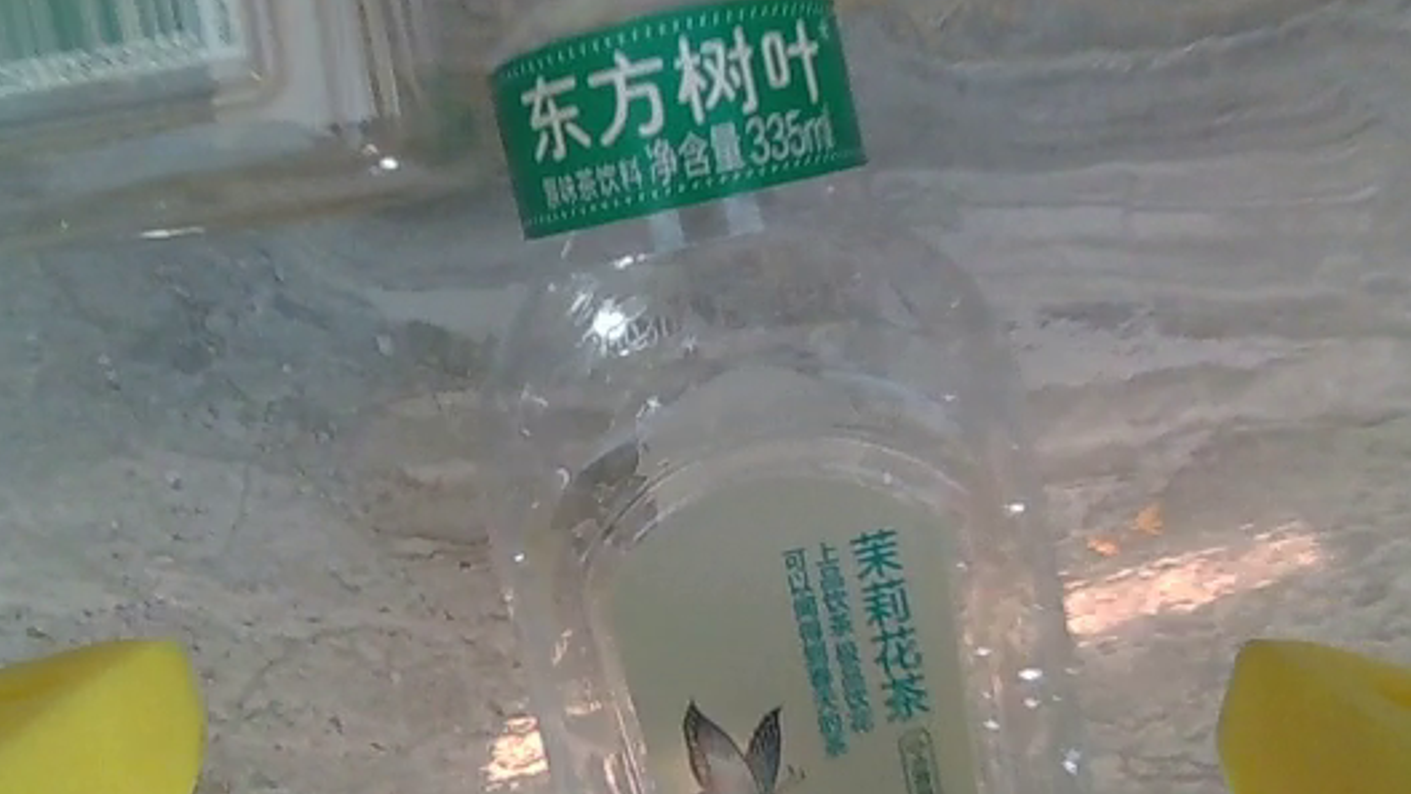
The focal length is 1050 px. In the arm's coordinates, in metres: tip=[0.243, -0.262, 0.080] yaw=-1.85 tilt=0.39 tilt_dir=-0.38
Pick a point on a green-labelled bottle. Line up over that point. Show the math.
Green-labelled bottle: pixel (733, 466)
Where the gripper would land: (705, 686)
Error right in the image: about 0.003 m
Error up in the image: about 0.020 m
Image right, in the arm's axes = (cos(yaw), sin(yaw)) = (cos(-1.85), sin(-1.85)) = (-0.276, -0.961)
Image up, in the arm's axes = (-sin(yaw), cos(yaw)) = (0.961, -0.276)
Move = error right * image right + error up * image up = 0.003 * (-0.276, -0.961) + 0.020 * (0.961, -0.276) = (0.018, -0.008) m
New position = tip + move = (0.243, -0.262) + (0.018, -0.008) = (0.261, -0.270) m
Length of the move = sqrt(0.018^2 + (-0.008)^2) = 0.01970 m
Lined up before the move (within 0.02 m)? 0.01970 < 0.02, so yes
